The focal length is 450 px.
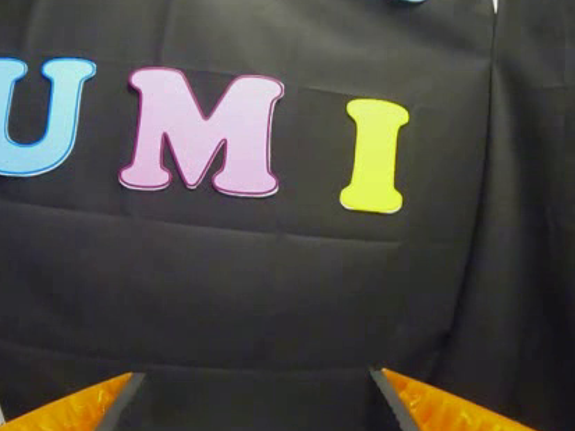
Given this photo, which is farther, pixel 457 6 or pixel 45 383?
pixel 457 6

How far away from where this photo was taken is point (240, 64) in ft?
3.25

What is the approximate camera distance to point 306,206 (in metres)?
1.02

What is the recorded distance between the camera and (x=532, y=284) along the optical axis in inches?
34.17

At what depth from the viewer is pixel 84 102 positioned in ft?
3.02

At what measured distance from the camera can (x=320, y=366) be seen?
1.06 metres

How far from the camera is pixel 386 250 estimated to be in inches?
41.40

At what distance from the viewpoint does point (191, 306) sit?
987 mm

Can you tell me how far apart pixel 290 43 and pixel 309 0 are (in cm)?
15.9

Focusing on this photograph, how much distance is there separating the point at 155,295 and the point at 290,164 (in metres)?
0.46

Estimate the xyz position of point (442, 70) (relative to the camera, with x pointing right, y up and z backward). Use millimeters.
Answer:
(404, 421, -1052)

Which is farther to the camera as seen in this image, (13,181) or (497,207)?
(497,207)

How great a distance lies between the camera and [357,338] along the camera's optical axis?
3.497 ft

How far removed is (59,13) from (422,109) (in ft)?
3.12

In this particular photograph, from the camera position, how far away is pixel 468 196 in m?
1.07

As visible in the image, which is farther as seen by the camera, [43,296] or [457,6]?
[457,6]

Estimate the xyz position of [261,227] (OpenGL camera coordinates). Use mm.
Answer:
(-59, -31, -1002)

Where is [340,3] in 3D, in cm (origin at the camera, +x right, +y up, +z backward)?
(14.3, 62.0, -102.5)

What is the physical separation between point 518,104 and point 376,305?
660mm

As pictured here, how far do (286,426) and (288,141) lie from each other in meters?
0.84

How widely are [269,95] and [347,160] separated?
0.25 meters
